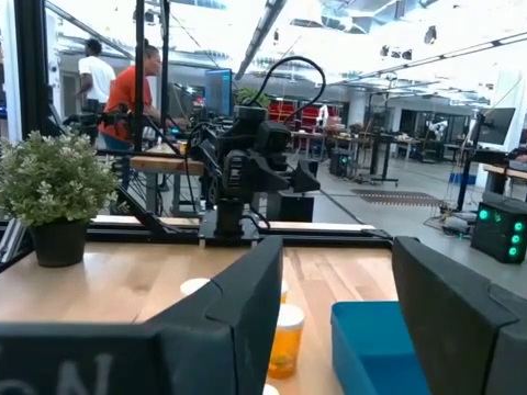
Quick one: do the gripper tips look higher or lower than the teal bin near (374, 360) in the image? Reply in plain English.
The gripper tips are higher in the image.
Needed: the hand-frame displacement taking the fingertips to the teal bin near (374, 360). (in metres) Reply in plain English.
In the end effector's own frame, reaching the teal bin near (374, 360) takes a move of 0.075 m right, 0.273 m down and 0.232 m forward.
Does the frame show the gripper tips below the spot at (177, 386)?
No.
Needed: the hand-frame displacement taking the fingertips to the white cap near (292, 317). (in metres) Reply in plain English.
In the end effector's own frame, reaching the white cap near (292, 317) takes a move of 0.021 m left, 0.196 m down and 0.214 m forward.
